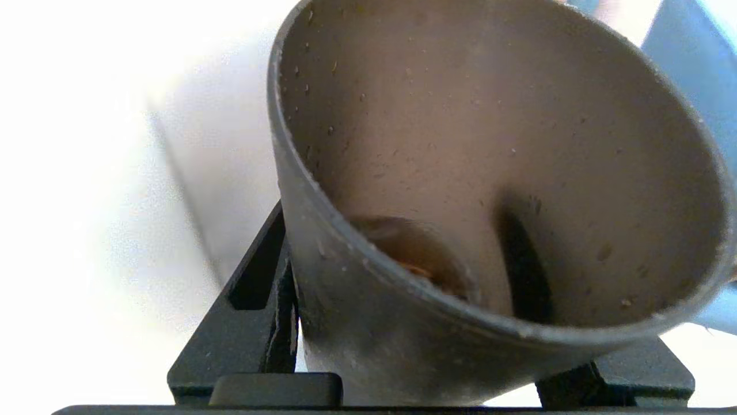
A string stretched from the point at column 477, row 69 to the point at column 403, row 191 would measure 6 cm.
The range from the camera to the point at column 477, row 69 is 12 cm.
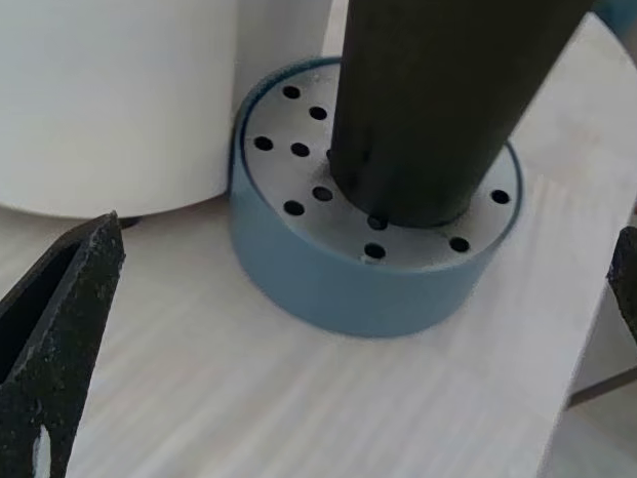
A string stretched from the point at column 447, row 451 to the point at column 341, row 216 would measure 10 cm.
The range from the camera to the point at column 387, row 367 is 27 cm.
